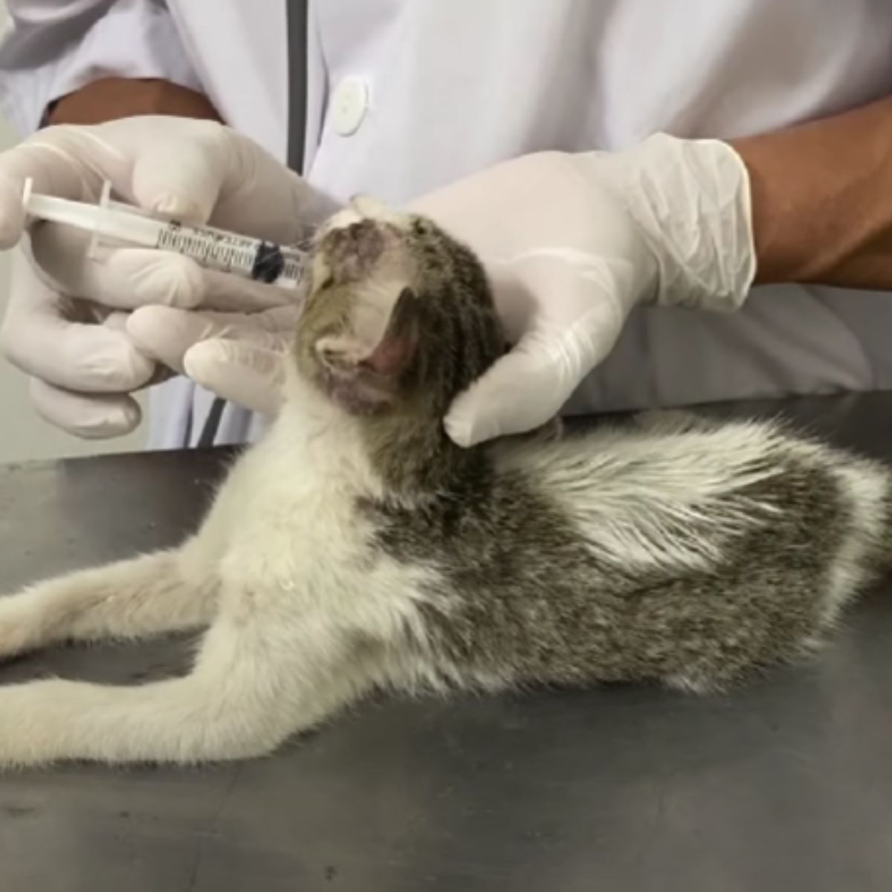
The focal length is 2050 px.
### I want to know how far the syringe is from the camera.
71.0 centimetres

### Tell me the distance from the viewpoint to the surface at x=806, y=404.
82.5 centimetres

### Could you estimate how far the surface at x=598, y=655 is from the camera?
63.6 centimetres

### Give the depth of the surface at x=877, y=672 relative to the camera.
64.6 centimetres

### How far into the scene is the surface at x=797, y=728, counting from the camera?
62.1 centimetres

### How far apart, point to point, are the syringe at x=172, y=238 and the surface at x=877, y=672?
27.9 centimetres

